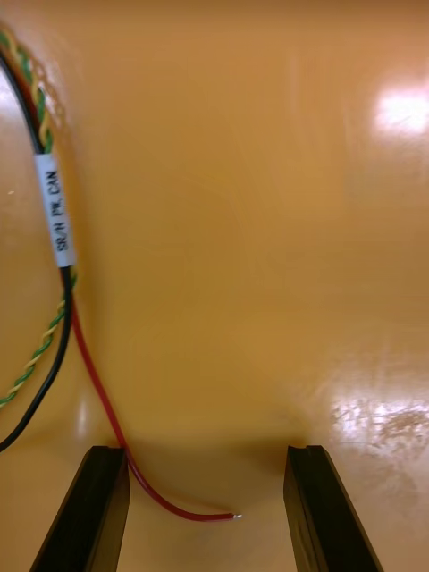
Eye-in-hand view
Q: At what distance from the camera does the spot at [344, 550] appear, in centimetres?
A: 7 centimetres
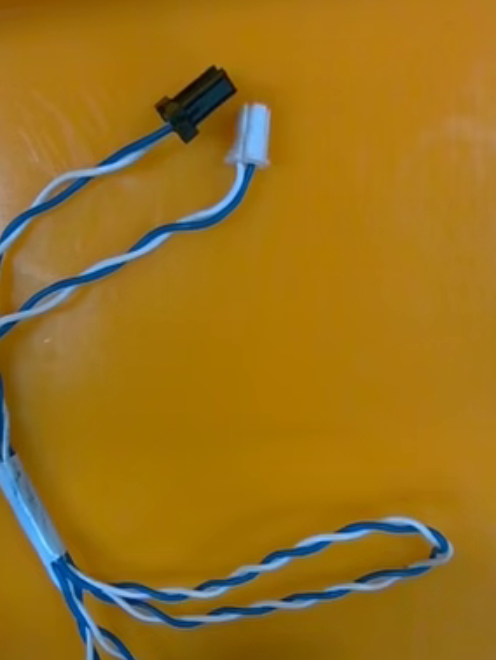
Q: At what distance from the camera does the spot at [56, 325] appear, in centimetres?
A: 12 centimetres
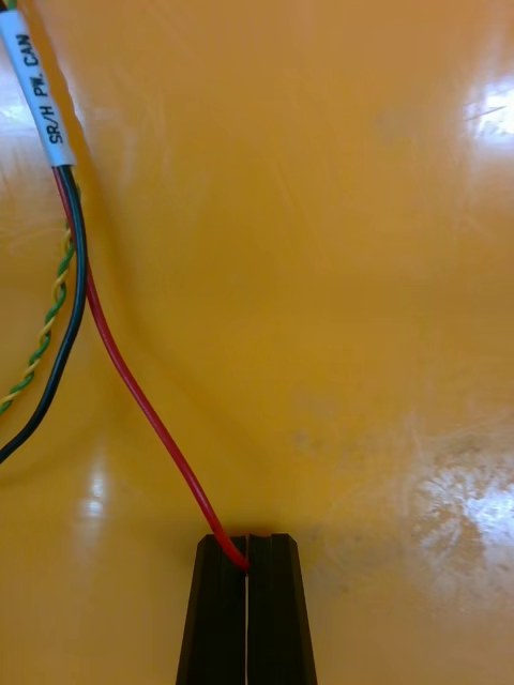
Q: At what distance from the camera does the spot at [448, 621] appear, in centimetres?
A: 11 centimetres
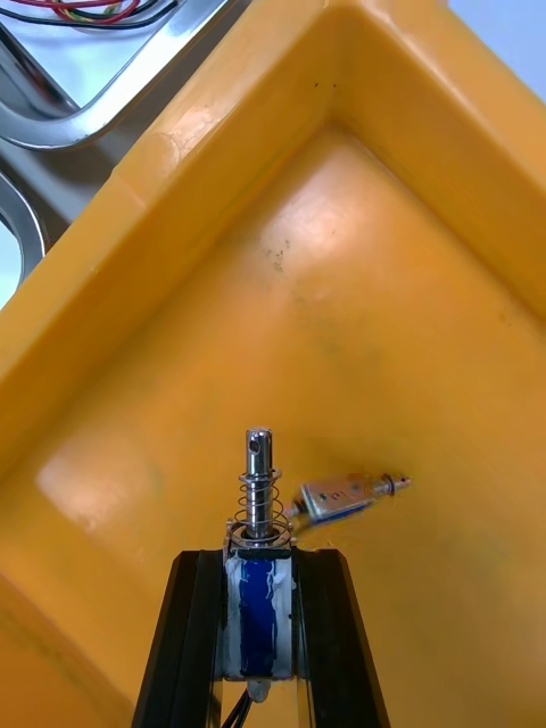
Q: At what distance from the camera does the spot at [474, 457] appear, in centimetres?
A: 19 centimetres
